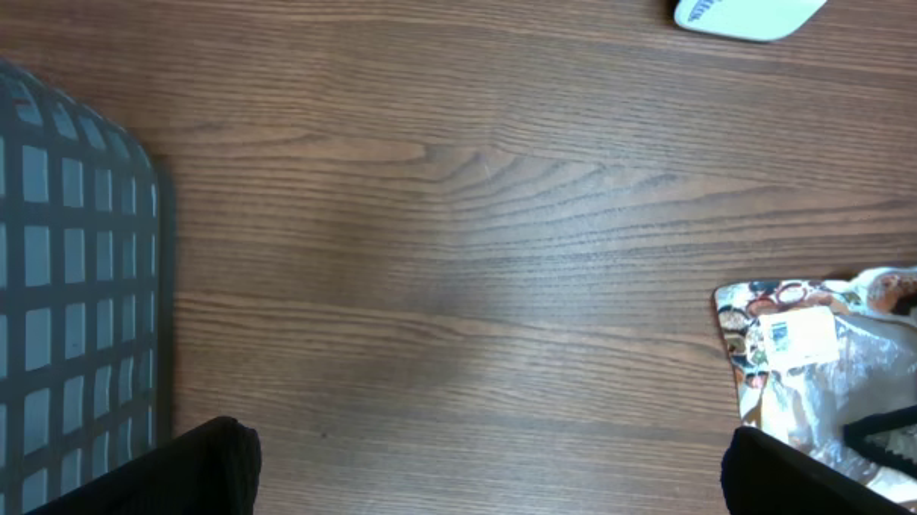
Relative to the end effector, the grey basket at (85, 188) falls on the left.
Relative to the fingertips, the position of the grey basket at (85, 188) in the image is higher.
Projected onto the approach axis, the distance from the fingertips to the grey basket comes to 161 mm.
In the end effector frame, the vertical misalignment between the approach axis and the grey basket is 5 mm up.
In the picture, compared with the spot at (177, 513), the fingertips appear higher.
